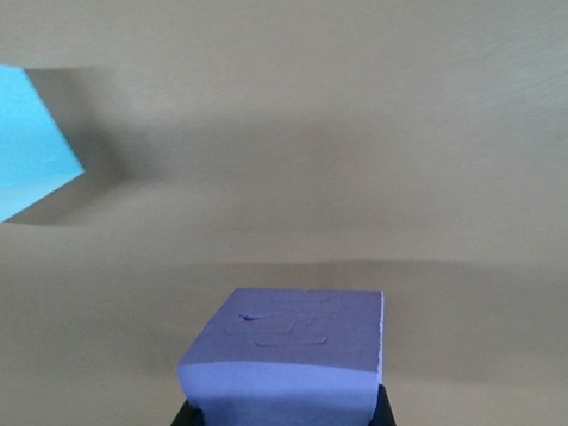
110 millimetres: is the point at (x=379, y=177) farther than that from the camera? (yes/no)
yes
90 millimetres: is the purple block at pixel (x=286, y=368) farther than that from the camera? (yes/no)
yes
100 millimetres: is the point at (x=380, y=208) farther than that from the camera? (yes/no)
yes
